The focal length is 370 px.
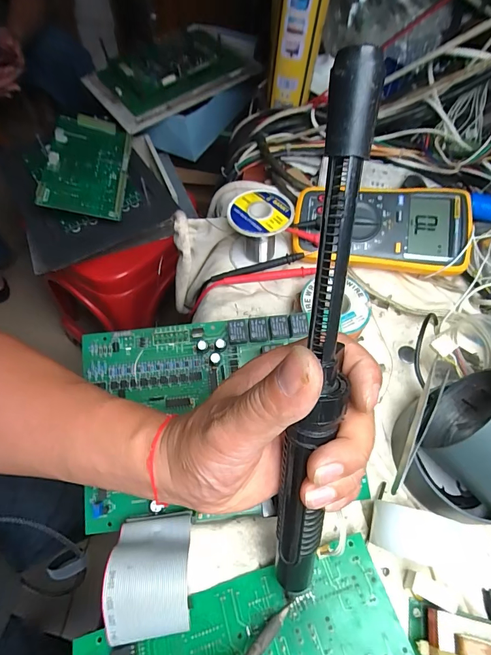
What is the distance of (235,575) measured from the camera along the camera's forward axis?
271 millimetres

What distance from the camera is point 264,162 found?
0.493 metres

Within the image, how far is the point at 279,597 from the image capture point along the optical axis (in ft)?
0.844

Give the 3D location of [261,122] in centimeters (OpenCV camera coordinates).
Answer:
(2.3, -29.5, 52.5)

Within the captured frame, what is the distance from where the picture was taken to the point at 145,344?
320 millimetres

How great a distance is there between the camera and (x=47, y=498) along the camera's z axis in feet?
1.332

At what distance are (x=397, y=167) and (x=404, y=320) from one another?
21.8 cm

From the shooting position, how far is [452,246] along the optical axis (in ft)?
1.213

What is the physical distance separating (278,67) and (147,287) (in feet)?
1.361

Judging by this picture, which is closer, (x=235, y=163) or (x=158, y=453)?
(x=158, y=453)

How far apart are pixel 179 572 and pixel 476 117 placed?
0.627 metres

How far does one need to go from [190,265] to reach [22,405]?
10.06 inches

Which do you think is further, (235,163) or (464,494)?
(235,163)

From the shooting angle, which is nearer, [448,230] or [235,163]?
[448,230]

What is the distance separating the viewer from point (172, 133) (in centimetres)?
68.5

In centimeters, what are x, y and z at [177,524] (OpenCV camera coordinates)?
(-5.0, 14.6, 27.0)

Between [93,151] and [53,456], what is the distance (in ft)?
1.743

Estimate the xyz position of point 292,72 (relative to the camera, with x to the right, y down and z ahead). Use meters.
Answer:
(0.065, -0.355, 0.508)

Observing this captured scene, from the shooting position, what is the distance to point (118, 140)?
0.620 metres

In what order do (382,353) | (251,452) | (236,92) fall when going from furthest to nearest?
(236,92) > (382,353) > (251,452)

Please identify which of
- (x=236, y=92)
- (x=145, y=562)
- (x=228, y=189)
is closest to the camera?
(x=145, y=562)

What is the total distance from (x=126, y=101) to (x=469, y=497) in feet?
2.628

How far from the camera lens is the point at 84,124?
23.88 inches
